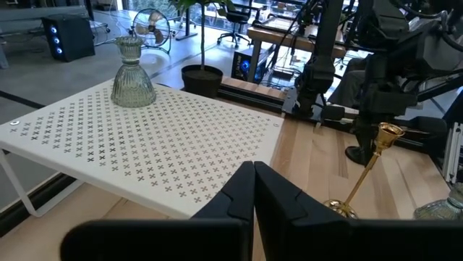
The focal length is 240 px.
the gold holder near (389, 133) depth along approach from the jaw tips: 210 mm
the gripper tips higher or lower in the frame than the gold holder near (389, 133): lower
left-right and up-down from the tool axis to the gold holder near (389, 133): right: 208 mm; down: 56 mm
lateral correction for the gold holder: right: 208 mm
